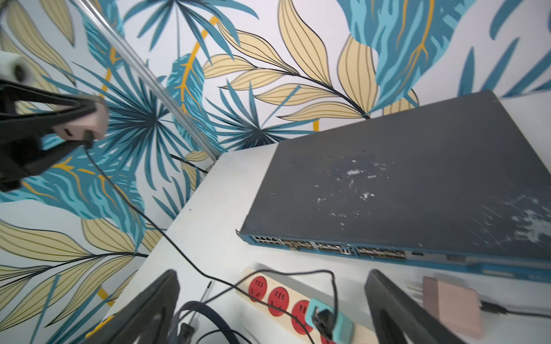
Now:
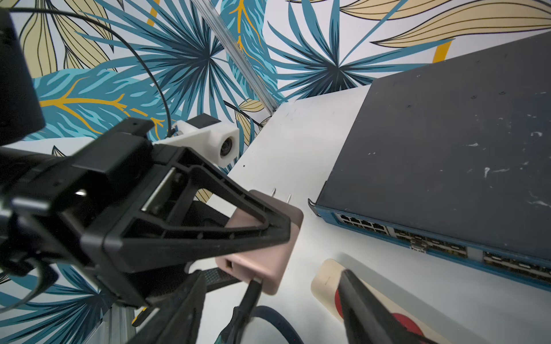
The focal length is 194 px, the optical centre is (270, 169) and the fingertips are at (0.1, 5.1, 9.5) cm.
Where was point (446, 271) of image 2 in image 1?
[309, 259]
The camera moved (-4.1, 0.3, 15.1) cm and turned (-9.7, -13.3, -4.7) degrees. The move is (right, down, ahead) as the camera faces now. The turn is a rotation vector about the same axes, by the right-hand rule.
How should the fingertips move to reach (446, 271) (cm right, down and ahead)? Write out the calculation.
Same point in image 1: (309, 259)
Lens distortion: small
Without the rotation = (309, 259) rotated by (9.7, 13.3, 4.7) degrees = (348, 231)
Parallax in x = 348 - 446 = -98 px
Pixels from centre = 348 - 270 = 78 px
Depth = (focal length * move right - pixels from centre * move ahead) / parallax = (194 * (-4.1) - 78 * 15.1) / (-98) = (-795.4 - 1177.8) / (-98) = -1973.2 / (-98) = 20.1 cm
Right of the camera ~ 18.3 cm
Down from the camera ~ 9.9 cm
Offset = (right, down, depth) - fingertips = (18.3, 9.9, 20.1) - (0.1, 5.1, 9.5) = (18.2, 4.8, 10.6) cm
Between the fingers? no
